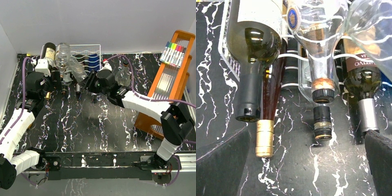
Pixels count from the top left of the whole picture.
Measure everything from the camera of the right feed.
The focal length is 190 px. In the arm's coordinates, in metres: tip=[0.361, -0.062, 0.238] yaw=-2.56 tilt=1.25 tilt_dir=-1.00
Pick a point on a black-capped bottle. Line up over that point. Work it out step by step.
Black-capped bottle: at (323, 123)
Spot straight below the gripper: (302, 162)
Error right in the picture ≈ 0.032 m
Error up in the picture ≈ 0.057 m
Picture right, in the arm's axes = (cos(yaw), sin(yaw)) = (cos(-2.56), sin(-2.56)) = (-0.836, -0.549)
Picture up, in the arm's axes = (-sin(yaw), cos(yaw)) = (0.549, -0.836)
Move = error right × picture right + error up × picture up = 0.032 × (-0.836, -0.549) + 0.057 × (0.549, -0.836) = (0.005, -0.065) m
Target = tip + move = (0.361, -0.062) + (0.005, -0.065) = (0.366, -0.127) m
Distance to move = √(0.005² + (-0.065)²) = 0.065 m
Lined up to begin with (within 0.02 m)? 0.065 ≥ 0.02, so no
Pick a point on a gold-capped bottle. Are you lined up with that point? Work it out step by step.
Gold-capped bottle: at (265, 134)
Spot straight below the gripper: (302, 162)
Error right in the picture ≈ -0.064 m
Error up in the picture ≈ 0.041 m
Picture right, in the arm's axes = (cos(yaw), sin(yaw)) = (cos(-2.56), sin(-2.56)) = (-0.836, -0.549)
Picture up, in the arm's axes = (-sin(yaw), cos(yaw)) = (0.549, -0.836)
Move = error right × picture right + error up × picture up = -0.064 × (-0.836, -0.549) + 0.041 × (0.549, -0.836) = (0.076, 0.001) m
Target = tip + move = (0.361, -0.062) + (0.076, 0.001) = (0.437, -0.061) m
Distance to move = √(0.076² + 0.001²) = 0.076 m
Lined up (within 0.02 m)? 0.076 ≥ 0.02, so no
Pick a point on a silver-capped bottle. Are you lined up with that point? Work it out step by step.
Silver-capped bottle: at (367, 112)
Spot straight below the gripper: (302, 162)
Error right in the picture ≈ 0.110 m
Error up in the picture ≈ 0.081 m
Picture right, in the arm's axes = (cos(yaw), sin(yaw)) = (cos(-2.56), sin(-2.56)) = (-0.836, -0.549)
Picture up, in the arm's axes = (-sin(yaw), cos(yaw)) = (0.549, -0.836)
Move = error right × picture right + error up × picture up = 0.110 × (-0.836, -0.549) + 0.081 × (0.549, -0.836) = (-0.047, -0.128) m
Target = tip + move = (0.361, -0.062) + (-0.047, -0.128) = (0.314, -0.190) m
Distance to move = √((-0.047)² + (-0.128)²) = 0.136 m
Lined up (within 0.02 m)? 0.136 ≥ 0.02, so no
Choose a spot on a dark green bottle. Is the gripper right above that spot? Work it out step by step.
Dark green bottle: at (253, 49)
Spot straight below the gripper: (302, 162)
Error right in the picture ≈ -0.069 m
Error up in the picture ≈ 0.127 m
Picture right, in the arm's axes = (cos(yaw), sin(yaw)) = (cos(-2.56), sin(-2.56)) = (-0.836, -0.549)
Picture up, in the arm's axes = (-sin(yaw), cos(yaw)) = (0.549, -0.836)
Move = error right × picture right + error up × picture up = -0.069 × (-0.836, -0.549) + 0.127 × (0.549, -0.836) = (0.127, -0.068) m
Target = tip + move = (0.361, -0.062) + (0.127, -0.068) = (0.488, -0.130) m
Distance to move = √(0.127² + (-0.068)²) = 0.144 m
Lined up (within 0.02 m)? 0.144 ≥ 0.02, so no
